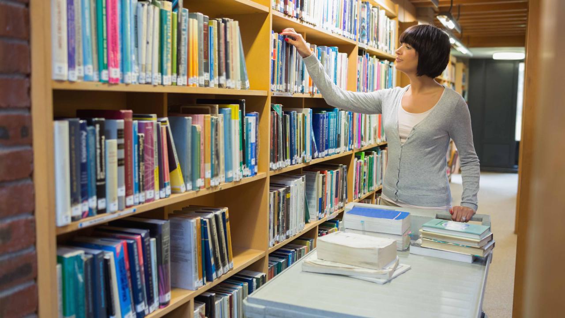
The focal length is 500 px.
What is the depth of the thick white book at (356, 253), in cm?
164.9
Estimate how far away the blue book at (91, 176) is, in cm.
144.5
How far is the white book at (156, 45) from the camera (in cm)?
170.7
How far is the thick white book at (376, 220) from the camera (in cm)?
194.5
